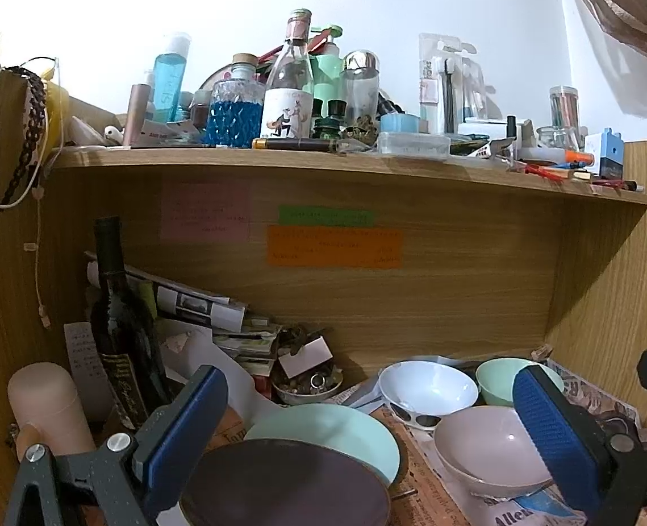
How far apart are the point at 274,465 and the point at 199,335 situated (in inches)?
6.71

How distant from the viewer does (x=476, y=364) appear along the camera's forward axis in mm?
560

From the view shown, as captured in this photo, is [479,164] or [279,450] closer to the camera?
[479,164]

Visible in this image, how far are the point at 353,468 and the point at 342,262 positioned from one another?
0.299m

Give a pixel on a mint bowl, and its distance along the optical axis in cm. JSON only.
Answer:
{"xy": [496, 376], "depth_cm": 49.3}

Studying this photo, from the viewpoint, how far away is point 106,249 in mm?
288

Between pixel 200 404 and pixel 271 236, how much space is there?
0.433m

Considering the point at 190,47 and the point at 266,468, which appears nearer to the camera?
the point at 266,468

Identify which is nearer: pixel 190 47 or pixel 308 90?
pixel 308 90

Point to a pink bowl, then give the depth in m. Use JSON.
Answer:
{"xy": [485, 450], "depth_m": 0.348}

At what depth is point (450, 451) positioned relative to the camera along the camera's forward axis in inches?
13.32

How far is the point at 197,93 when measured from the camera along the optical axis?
0.409 metres

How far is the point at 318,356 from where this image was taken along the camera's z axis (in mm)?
475

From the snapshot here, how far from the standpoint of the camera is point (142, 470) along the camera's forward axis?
0.199ft

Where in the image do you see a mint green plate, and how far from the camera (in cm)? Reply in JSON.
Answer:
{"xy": [337, 433], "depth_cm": 41.1}

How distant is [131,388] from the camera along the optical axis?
0.966ft

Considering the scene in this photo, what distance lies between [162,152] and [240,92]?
0.100 meters

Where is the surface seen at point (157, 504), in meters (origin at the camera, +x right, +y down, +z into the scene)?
(-0.041, 0.054, 0.060)

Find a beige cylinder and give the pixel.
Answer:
(47, 407)

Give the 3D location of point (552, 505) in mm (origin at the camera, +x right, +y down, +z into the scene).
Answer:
(225, 253, 234)

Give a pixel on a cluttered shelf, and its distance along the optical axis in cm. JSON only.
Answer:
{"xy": [349, 162], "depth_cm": 29.1}

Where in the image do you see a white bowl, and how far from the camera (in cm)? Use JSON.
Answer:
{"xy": [428, 390], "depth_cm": 49.2}

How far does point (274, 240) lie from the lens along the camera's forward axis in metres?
0.514
